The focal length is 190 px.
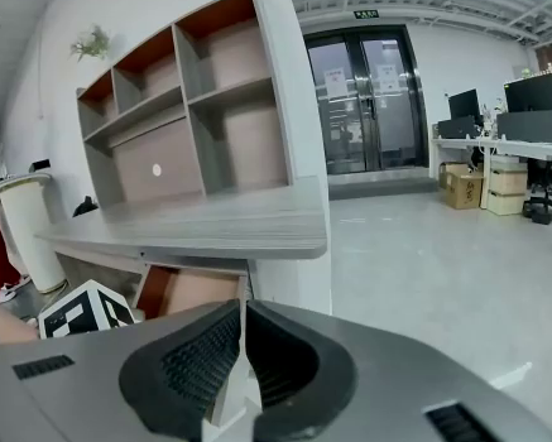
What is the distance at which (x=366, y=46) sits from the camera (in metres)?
2.068

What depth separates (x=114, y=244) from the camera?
0.231 meters

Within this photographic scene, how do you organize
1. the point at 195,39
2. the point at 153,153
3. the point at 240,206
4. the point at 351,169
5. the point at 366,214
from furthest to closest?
the point at 351,169 → the point at 366,214 → the point at 153,153 → the point at 195,39 → the point at 240,206

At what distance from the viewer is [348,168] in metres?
2.817

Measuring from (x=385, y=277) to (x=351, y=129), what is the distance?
220.1 cm

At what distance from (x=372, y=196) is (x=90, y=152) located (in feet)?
9.719

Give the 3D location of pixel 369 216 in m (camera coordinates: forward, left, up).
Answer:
(2.097, -1.049, 0.039)

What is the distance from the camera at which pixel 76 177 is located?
2.665 ft

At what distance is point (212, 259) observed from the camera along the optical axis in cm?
25.6

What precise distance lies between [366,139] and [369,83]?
819 millimetres

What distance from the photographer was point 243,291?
0.800ft

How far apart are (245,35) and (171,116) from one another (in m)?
0.383

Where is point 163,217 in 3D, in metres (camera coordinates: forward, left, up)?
(0.337, 0.221, 0.004)

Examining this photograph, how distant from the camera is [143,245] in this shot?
21.4 centimetres

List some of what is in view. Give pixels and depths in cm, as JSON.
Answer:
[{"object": "bench", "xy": [212, 224], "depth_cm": 26.4}]

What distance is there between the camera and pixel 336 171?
112.56 inches

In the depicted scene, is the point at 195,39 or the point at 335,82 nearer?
the point at 195,39

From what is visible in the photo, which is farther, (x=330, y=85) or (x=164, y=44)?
(x=330, y=85)
